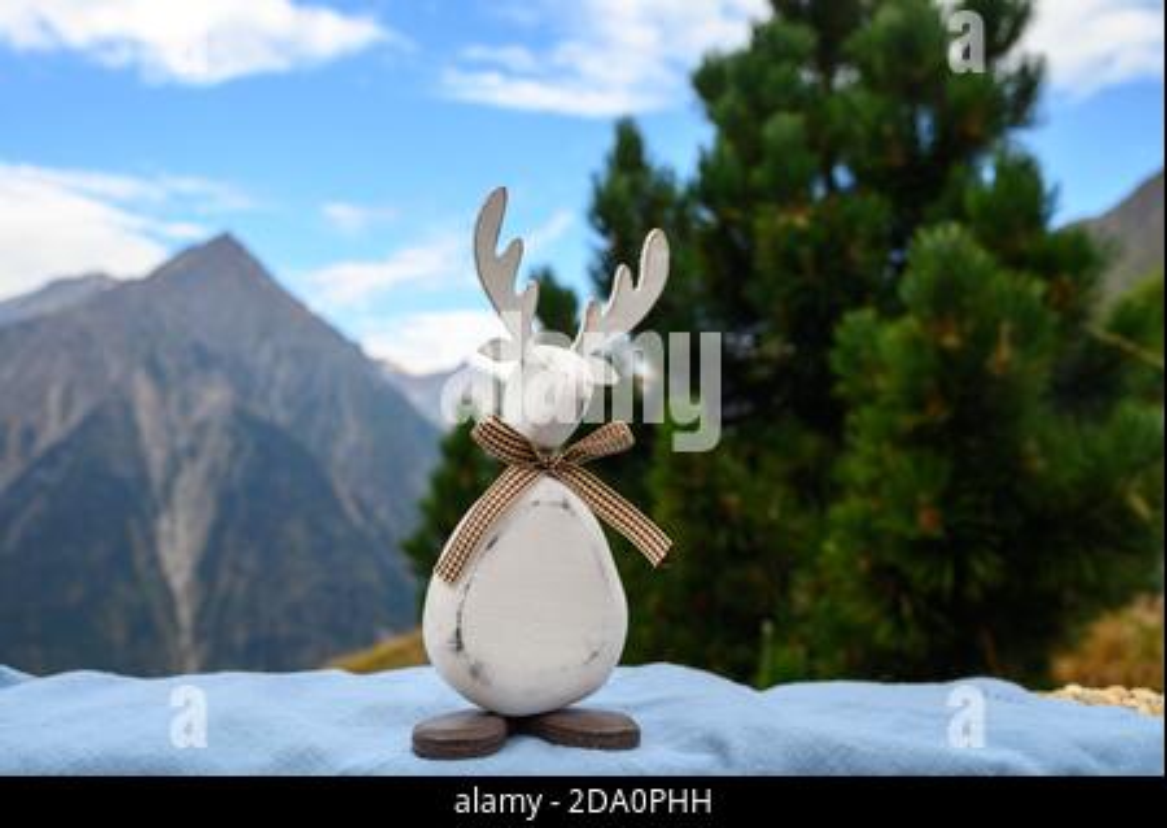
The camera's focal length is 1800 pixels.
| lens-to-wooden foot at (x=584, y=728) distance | 62.7 cm |
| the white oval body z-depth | 62.4 cm |
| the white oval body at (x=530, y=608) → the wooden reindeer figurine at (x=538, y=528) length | 2.8 cm |
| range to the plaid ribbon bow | 65.1 cm |
